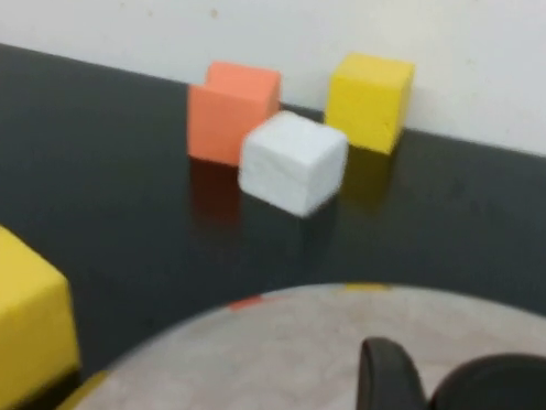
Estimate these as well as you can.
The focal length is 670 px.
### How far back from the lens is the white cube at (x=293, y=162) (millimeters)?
around 282 millimeters

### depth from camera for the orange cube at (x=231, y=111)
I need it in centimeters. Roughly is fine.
around 31 centimeters

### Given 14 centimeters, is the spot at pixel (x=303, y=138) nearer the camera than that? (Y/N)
N

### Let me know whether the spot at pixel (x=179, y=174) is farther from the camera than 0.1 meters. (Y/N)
Y

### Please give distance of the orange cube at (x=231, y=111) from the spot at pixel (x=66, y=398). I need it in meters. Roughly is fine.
around 0.16 meters

